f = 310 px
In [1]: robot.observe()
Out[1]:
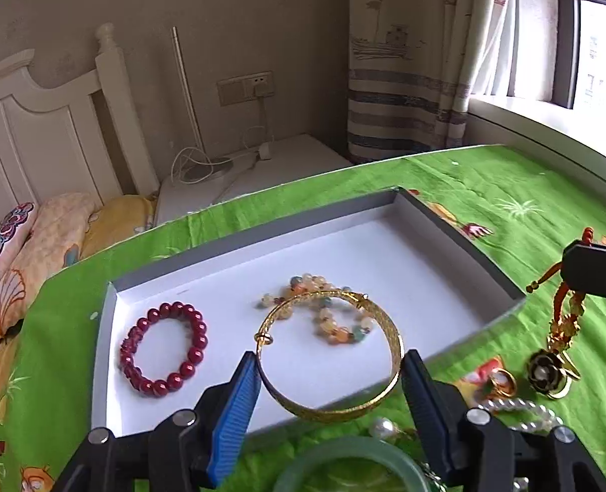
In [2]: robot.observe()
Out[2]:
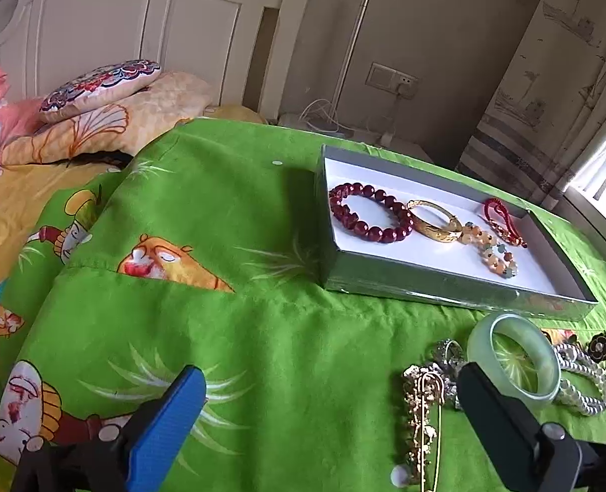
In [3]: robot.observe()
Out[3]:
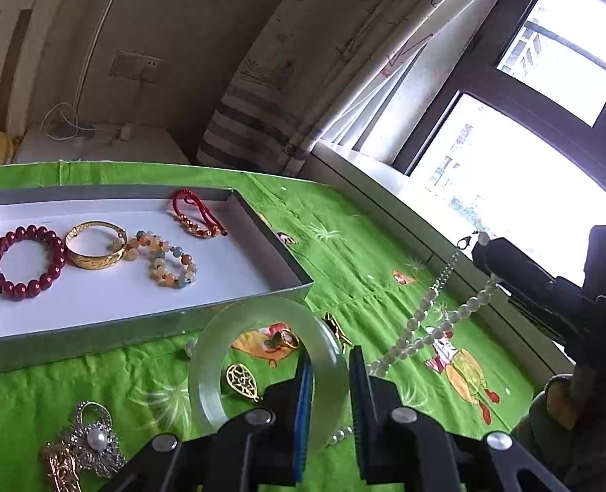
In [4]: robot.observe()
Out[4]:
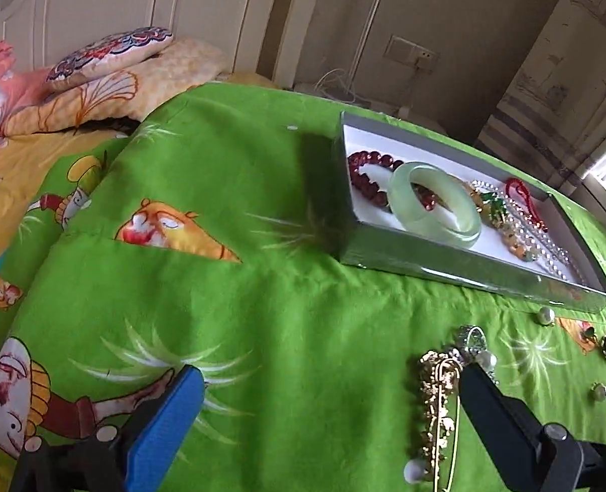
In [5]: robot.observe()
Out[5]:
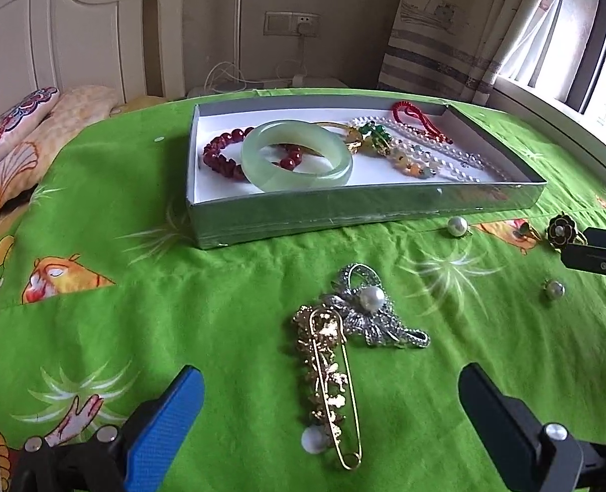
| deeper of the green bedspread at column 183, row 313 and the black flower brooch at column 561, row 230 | the black flower brooch |
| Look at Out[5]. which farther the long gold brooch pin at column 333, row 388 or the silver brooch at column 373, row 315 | the silver brooch |
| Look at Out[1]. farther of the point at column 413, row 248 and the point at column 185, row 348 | the point at column 413, row 248 |
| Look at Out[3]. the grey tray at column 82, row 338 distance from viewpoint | 0.143 m |
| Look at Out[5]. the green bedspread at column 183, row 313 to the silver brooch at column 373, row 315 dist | 0.091 m |
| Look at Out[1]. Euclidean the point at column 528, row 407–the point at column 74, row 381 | 0.337 m |
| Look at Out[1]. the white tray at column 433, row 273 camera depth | 0.232 m |
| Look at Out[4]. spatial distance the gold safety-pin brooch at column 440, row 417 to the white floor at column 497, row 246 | 0.172 m |
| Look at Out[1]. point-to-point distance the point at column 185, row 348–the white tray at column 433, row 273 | 0.201 m |
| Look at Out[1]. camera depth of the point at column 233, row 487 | 0.127 m |
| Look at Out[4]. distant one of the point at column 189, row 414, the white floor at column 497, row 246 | the white floor at column 497, row 246 |
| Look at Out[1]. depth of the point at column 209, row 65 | 0.806 m |
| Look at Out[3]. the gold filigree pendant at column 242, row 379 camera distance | 0.195 m |
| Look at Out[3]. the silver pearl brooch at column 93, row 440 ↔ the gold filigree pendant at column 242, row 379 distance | 0.112 m |
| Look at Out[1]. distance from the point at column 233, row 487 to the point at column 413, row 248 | 0.231 m |
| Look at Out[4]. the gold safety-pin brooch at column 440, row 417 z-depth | 0.114 m |
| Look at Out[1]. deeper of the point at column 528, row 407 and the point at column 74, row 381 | the point at column 74, row 381 |
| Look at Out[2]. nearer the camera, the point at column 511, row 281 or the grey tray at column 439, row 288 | the grey tray at column 439, row 288 |
